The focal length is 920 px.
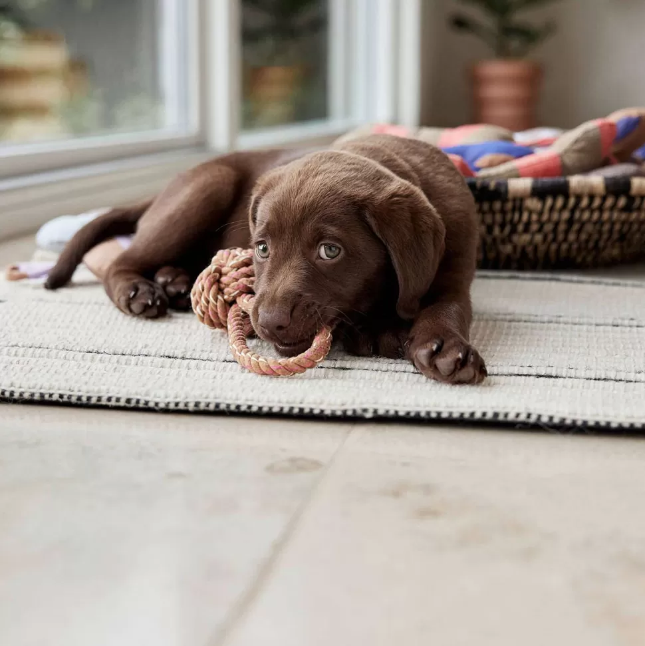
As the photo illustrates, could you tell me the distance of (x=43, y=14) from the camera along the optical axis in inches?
135

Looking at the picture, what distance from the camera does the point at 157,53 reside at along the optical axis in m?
4.32

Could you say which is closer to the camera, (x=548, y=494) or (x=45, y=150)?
(x=548, y=494)

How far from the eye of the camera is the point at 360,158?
5.98 feet

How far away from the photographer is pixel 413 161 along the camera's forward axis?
6.69 ft

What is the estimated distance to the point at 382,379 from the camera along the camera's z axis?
1592 mm

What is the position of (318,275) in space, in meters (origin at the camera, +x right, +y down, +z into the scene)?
(-0.01, -0.09, 1.68)

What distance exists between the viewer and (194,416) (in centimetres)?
150

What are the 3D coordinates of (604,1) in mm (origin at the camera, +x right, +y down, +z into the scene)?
(2295, -2618, 7484)

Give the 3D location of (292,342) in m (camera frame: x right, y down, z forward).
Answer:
(-0.05, 0.03, 1.64)

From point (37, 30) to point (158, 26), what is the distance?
37.9 inches

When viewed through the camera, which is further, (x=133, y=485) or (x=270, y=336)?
(x=270, y=336)

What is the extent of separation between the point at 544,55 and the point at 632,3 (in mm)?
796

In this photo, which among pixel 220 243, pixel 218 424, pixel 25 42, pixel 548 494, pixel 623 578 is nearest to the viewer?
pixel 623 578

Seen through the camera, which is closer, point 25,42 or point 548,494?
point 548,494

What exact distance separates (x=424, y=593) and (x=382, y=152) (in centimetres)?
121

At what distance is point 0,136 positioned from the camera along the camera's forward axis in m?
3.29

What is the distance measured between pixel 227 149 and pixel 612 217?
2.42 m

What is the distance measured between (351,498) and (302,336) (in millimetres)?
510

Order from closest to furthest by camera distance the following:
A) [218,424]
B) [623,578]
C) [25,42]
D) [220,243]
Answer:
[623,578], [218,424], [220,243], [25,42]

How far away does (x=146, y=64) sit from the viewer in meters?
4.27

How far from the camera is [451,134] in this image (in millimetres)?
3229

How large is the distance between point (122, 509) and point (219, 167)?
127cm
